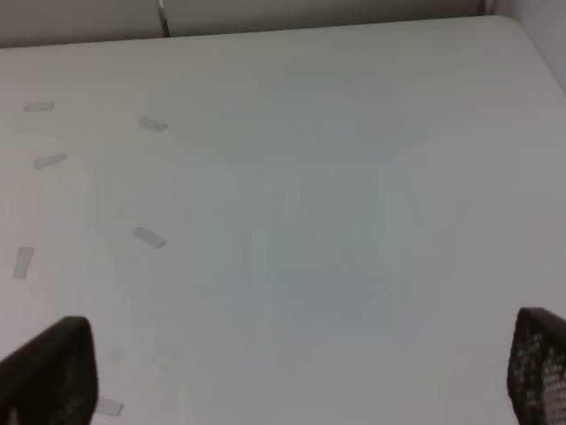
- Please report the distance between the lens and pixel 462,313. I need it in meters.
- Pixel 462,313 appears at a camera distance of 0.41 meters.
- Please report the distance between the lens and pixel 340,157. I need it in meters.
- Pixel 340,157 appears at a camera distance of 0.53 meters.
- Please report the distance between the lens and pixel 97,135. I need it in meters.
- Pixel 97,135 appears at a camera distance of 0.56 meters.
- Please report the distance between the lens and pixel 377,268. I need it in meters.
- Pixel 377,268 appears at a camera distance of 0.44 meters.
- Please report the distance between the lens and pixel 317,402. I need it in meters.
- Pixel 317,402 appears at a camera distance of 0.38 meters.
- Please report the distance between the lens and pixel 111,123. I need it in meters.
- Pixel 111,123 appears at a camera distance of 0.58 meters.
